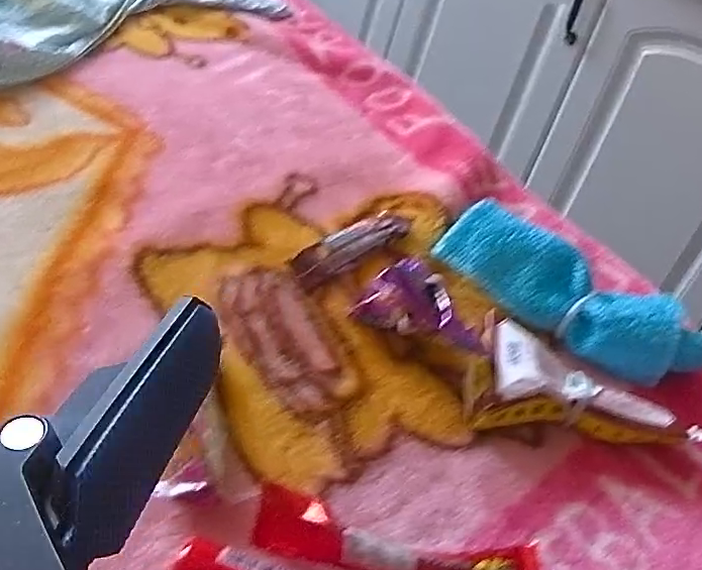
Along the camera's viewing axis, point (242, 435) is 27 cm out.
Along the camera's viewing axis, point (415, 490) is 27 cm out.
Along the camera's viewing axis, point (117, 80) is 44 cm out.
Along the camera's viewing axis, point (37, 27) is 44 cm out.
